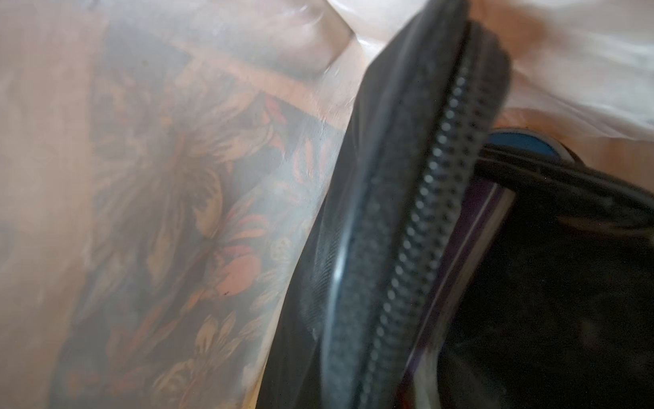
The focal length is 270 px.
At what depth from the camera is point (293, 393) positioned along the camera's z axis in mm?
64

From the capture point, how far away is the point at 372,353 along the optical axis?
0.164 ft

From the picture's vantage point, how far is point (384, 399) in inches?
2.43

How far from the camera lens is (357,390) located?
0.180ft

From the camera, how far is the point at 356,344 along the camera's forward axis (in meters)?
0.05

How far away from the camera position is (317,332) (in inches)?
2.15

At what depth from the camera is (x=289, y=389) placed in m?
0.07

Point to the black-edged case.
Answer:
(392, 242)
